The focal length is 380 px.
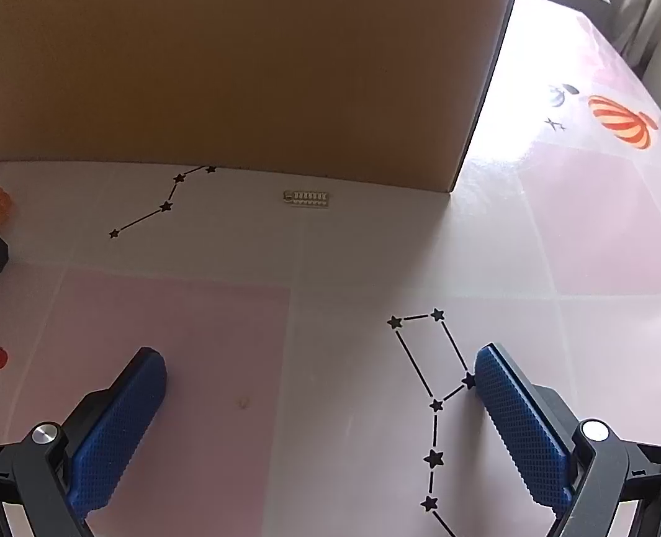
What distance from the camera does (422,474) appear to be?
120mm

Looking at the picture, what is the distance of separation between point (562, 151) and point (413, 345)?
0.185m

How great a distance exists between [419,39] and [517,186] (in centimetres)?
11.0

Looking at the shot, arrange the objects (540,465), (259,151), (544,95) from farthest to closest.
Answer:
(544,95)
(259,151)
(540,465)

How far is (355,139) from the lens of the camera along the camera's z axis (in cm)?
17.8

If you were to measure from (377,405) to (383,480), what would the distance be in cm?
2.8

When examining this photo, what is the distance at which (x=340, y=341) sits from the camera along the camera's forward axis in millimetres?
148

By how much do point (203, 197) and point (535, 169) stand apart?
0.198 metres

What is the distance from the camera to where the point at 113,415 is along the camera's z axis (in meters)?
0.087

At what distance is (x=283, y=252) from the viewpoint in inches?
6.73

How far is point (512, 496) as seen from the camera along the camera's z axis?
0.370ft

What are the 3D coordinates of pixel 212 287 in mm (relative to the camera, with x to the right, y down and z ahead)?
(-50, 8, 159)

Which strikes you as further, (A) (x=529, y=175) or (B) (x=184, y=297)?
(A) (x=529, y=175)

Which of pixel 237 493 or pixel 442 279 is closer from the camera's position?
pixel 237 493

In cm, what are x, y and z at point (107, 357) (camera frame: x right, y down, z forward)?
(-9.3, 3.8, 13.8)

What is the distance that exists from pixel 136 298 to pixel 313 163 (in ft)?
0.358

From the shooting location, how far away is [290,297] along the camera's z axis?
158mm

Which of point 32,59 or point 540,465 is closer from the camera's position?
point 540,465

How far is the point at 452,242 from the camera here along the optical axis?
17.8 centimetres

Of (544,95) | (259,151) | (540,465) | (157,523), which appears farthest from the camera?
(544,95)

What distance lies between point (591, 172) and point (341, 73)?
188 mm

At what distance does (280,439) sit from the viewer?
12.6 cm

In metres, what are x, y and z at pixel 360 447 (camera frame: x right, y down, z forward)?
(0.011, 0.064, 0.125)
